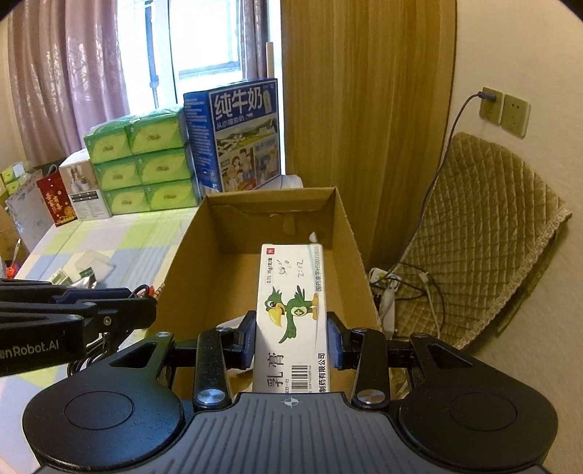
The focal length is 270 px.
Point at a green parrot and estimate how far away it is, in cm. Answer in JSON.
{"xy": [296, 306], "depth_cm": 13.4}
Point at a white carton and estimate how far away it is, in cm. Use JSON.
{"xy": [290, 362], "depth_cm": 11.8}
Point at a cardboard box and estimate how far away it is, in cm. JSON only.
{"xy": [231, 122], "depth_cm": 53.6}
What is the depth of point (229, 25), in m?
2.149
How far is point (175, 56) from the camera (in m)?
1.249
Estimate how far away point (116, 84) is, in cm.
108.8
